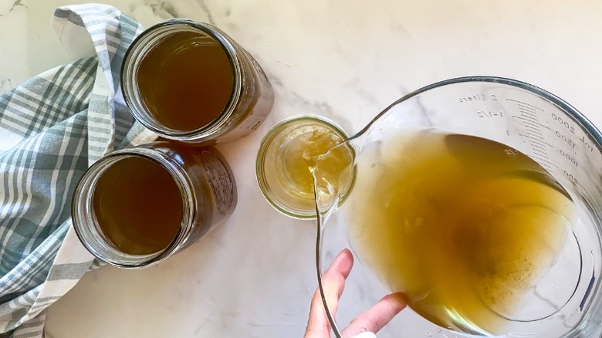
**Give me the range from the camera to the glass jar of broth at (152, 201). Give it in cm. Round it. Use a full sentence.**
Measured from the camera, the glass jar of broth at (152, 201) is 63 centimeters away.

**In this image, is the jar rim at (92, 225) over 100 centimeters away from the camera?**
no

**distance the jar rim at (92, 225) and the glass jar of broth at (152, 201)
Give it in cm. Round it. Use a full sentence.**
The direct distance between the jar rim at (92, 225) and the glass jar of broth at (152, 201) works out to 5 centimeters.

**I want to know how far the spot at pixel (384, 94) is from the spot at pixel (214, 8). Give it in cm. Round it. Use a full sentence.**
The spot at pixel (214, 8) lies at a distance from the spot at pixel (384, 94) of about 15 centimeters.

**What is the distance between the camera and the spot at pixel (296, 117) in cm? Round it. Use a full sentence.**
The image puts the spot at pixel (296, 117) at a depth of 67 centimeters.

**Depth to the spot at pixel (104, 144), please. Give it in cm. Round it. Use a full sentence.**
The image puts the spot at pixel (104, 144) at a depth of 66 centimeters.

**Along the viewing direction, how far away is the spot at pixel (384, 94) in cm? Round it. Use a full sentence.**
Looking through the camera, the spot at pixel (384, 94) is about 67 centimeters away.

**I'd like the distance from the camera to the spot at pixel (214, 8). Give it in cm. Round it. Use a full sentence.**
The spot at pixel (214, 8) appears at a camera distance of 69 centimeters.

